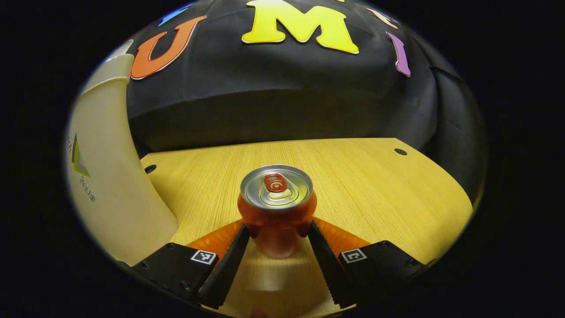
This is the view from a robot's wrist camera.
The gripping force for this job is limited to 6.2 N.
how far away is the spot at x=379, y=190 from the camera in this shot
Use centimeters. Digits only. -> 22.6
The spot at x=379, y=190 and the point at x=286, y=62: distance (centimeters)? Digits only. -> 39.6
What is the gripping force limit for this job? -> The gripping force limit is 6.2 N.
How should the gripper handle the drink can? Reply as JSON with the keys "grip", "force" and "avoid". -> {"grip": "hold the sides of the can between the two fingers", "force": "gentle", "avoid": "denting the thin metal or catching the pull tab"}
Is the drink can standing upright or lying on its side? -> The drink can is standing upright.
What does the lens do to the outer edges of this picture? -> The wide fisheye lens curves the scene and leaves the edges of the frame black.
